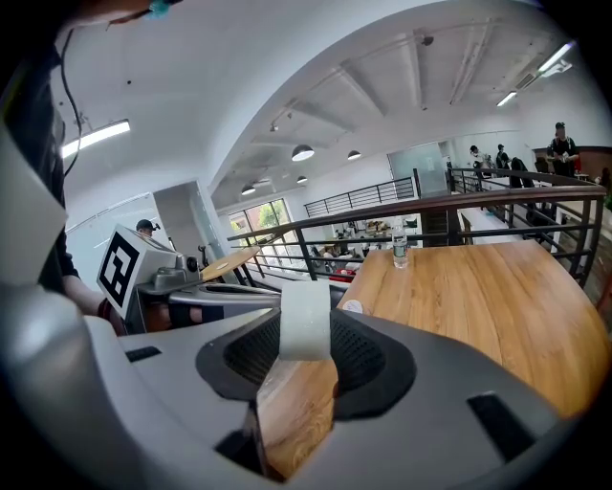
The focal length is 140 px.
1. Does the spot at pixel (241, 177) lie beyond 2 m of the camera?
Yes
2. Quick check: how far is the spot at pixel (297, 158) from the spot at pixel (198, 237)? (in m)
3.24 m
3. is the spot at pixel (198, 237) further away than 5 m from cam
No
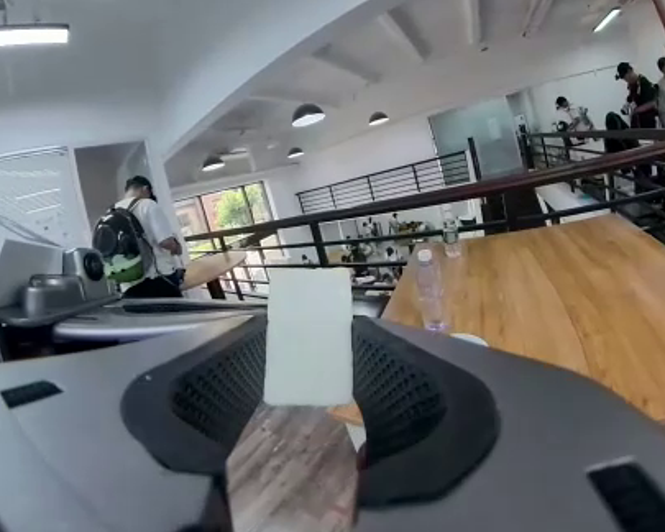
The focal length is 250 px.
4. Does the spot at pixel (196, 66) lie beyond 1 m of the camera?
Yes
5. Quick check: how far is the spot at pixel (506, 209) from the spot at pixel (473, 174)? (in m)
4.55 m
6. is the spot at pixel (404, 142) further away than 8.3 m from cam
No
